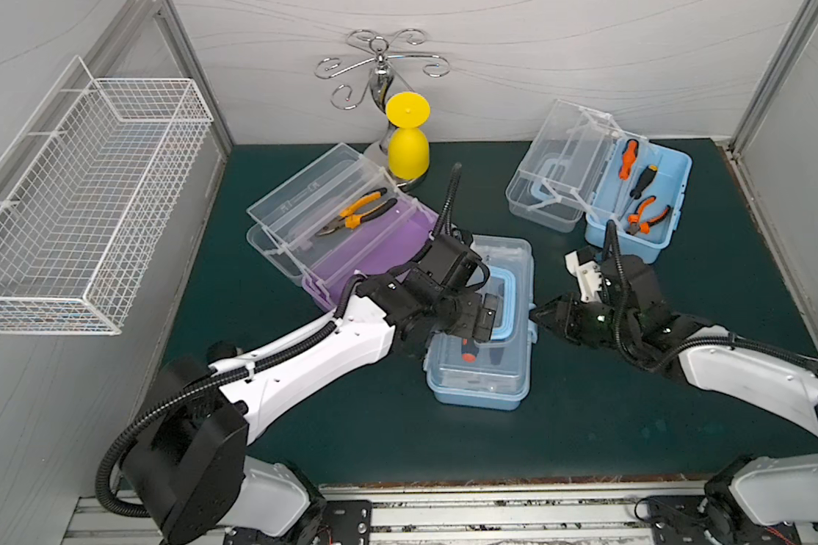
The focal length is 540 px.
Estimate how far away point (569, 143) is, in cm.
109.3
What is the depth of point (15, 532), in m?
0.659
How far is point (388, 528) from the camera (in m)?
0.759
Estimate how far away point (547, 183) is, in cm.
102.6
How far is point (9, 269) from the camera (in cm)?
62.5
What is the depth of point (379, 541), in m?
0.740
